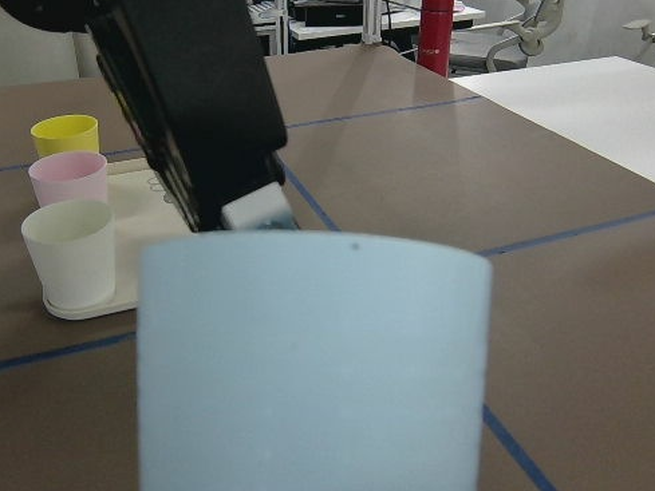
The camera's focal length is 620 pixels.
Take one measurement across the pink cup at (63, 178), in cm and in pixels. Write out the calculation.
Physical size ≈ 7.1 cm
Endpoints: (32, 181), (106, 174)
Apparent size = √((106 − 32)² + (181 − 174)²) = 74 px
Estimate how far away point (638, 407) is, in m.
0.44
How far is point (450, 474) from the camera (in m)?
0.14
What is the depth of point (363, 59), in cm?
127.0
